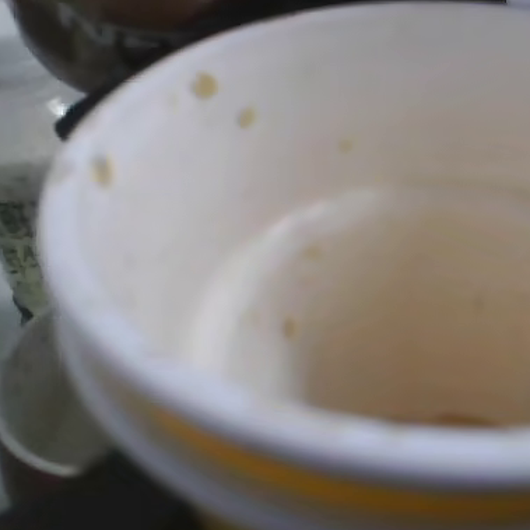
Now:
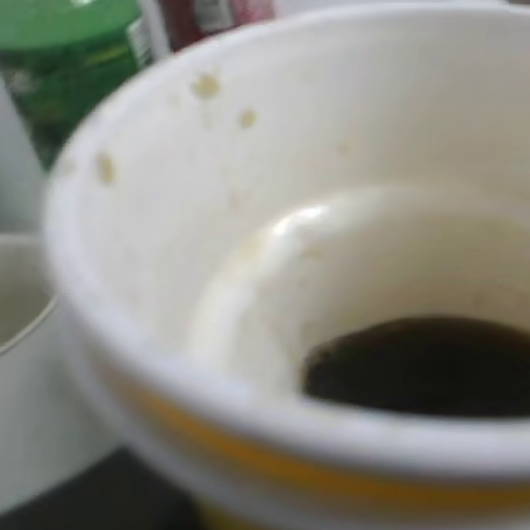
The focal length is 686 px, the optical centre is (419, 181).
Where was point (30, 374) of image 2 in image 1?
out of view
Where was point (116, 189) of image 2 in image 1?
moved
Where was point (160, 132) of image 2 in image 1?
moved
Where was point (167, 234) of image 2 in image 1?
moved
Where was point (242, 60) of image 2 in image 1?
moved
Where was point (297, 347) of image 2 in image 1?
moved
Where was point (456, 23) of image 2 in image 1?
moved
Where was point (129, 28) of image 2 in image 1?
out of view
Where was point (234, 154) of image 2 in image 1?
moved
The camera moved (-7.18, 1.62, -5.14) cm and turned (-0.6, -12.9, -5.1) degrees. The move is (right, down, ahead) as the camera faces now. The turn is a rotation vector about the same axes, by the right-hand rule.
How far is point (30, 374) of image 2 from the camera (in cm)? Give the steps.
In image 1: out of view, so can't triangulate
Depth ≈ 22.5 cm
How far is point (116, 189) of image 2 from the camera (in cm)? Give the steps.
In image 1: it moved, so can't triangulate
Depth ≈ 6.5 cm
